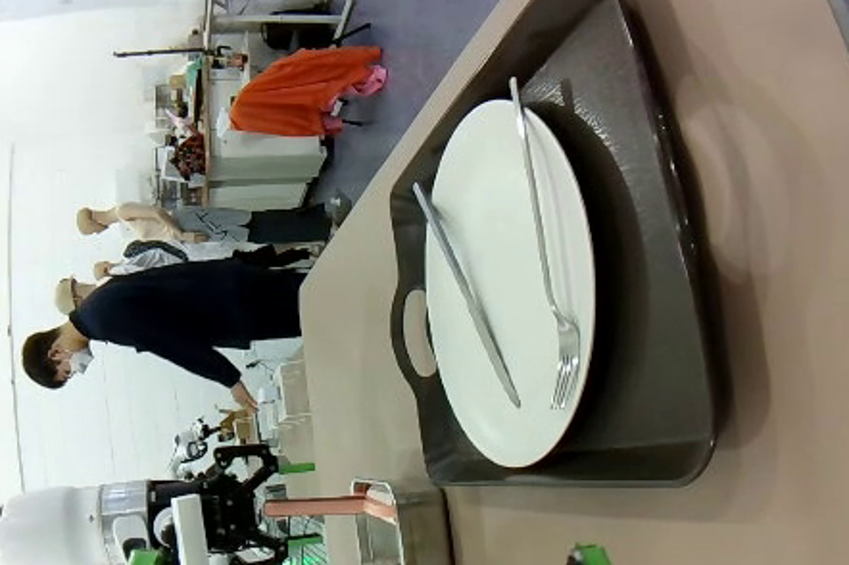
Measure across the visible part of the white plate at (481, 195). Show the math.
Actual span ≈ 25.5 cm
Opposite edges: (503, 100), (518, 465)
Apparent span = √((518 - 503)² + (465 - 100)²) = 365 px
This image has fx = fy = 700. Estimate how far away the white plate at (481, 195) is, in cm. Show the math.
Depth = focal length · actual span / apparent span = 700 · 25.5 / 365 = 48.9 cm
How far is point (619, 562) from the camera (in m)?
0.41
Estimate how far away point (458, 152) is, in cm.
52.0
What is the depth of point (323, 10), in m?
3.91
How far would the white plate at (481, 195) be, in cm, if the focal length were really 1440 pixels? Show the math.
Depth = focal length · actual span / apparent span = 1440 · 25.5 / 365 = 100.6 cm
